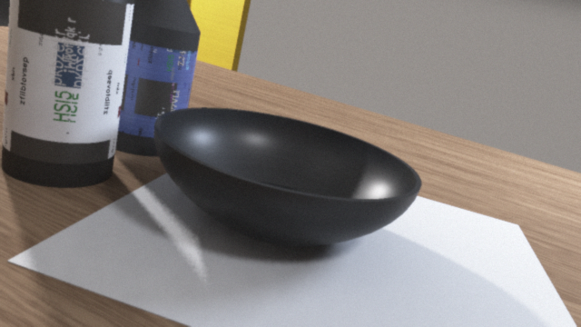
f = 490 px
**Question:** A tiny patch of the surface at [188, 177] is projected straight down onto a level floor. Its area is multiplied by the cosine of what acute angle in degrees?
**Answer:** 69

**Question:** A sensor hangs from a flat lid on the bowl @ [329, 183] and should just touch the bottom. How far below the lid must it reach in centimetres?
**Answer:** 4

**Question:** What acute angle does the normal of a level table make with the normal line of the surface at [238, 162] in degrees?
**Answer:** 39

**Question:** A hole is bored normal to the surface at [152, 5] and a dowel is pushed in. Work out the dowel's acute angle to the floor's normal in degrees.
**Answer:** 56

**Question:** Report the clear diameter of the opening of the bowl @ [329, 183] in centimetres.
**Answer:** 15

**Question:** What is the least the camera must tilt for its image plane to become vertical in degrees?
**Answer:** 17

